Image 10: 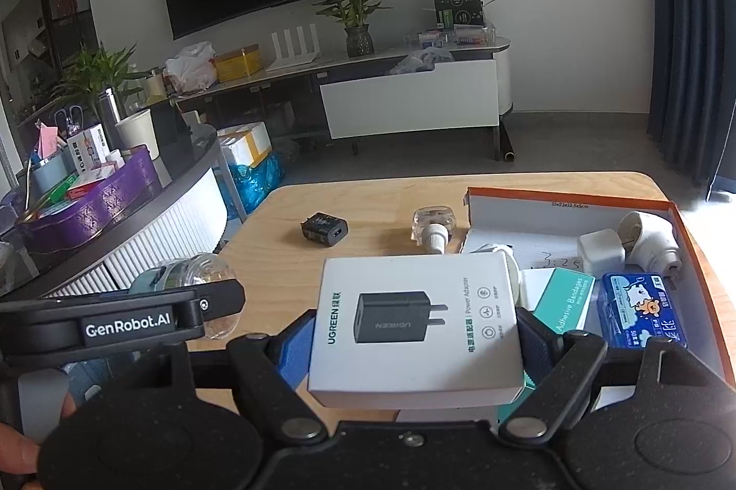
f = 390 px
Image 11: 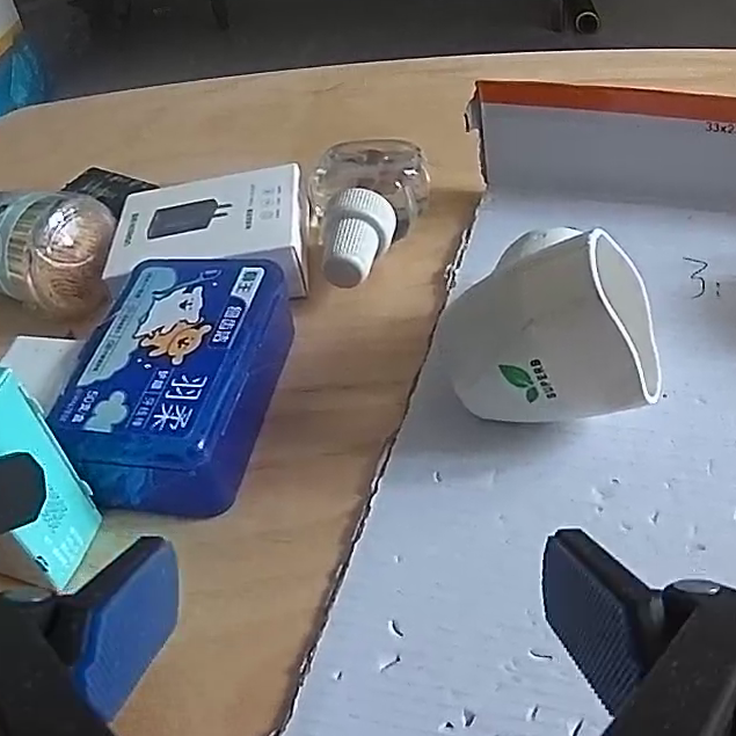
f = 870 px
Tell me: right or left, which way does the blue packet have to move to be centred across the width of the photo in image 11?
Right
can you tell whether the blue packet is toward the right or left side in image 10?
Right
